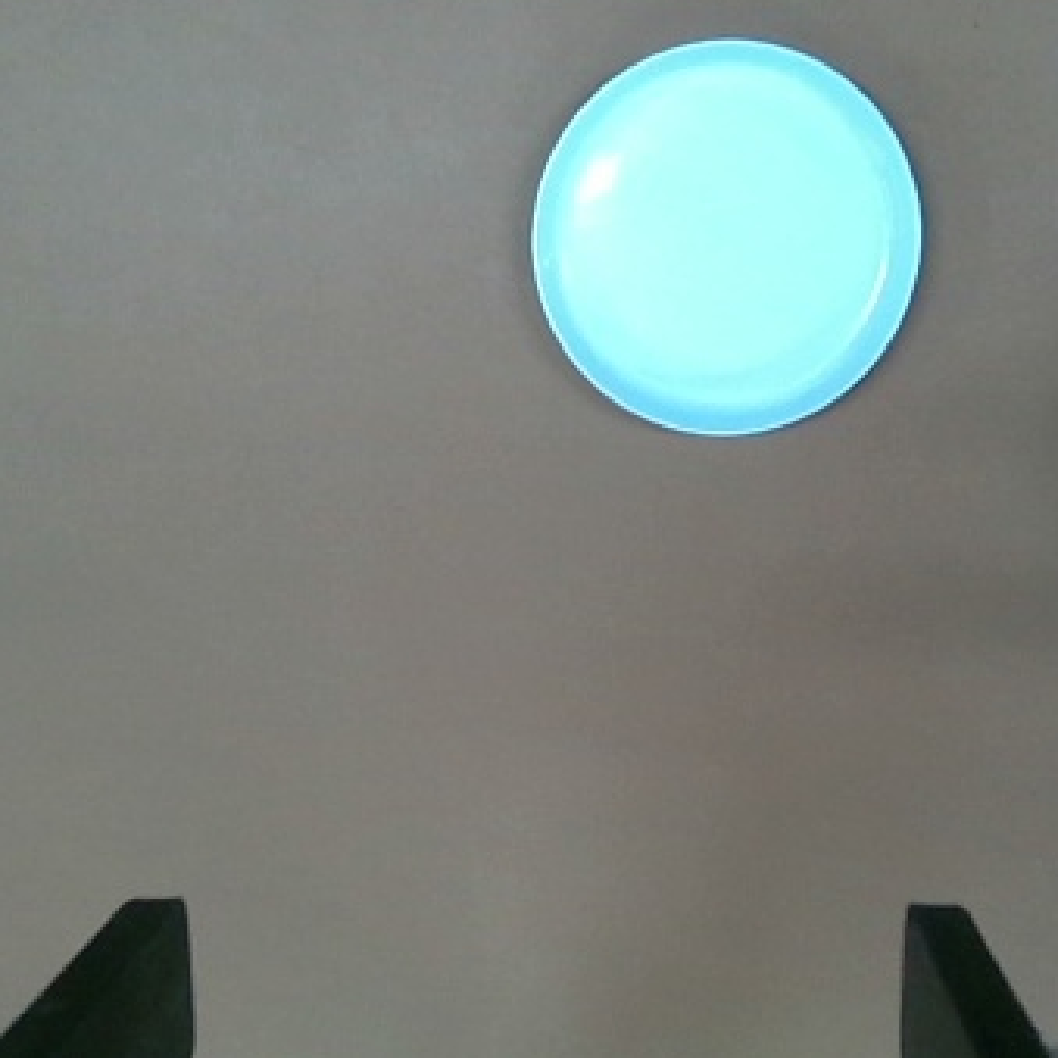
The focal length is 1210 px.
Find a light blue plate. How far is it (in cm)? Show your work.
Position in the image: (725, 235)
Endpoints: (725, 42), (725, 435)
Apparent size = 435 - 42 = 393 px
Physical size ≈ 18.6 cm
Distance = focal length * physical size / apparent size = 1210 * 18.6 / 393 = 57.3 cm
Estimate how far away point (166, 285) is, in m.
0.625
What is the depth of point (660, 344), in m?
0.604
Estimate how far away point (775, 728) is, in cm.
65.0
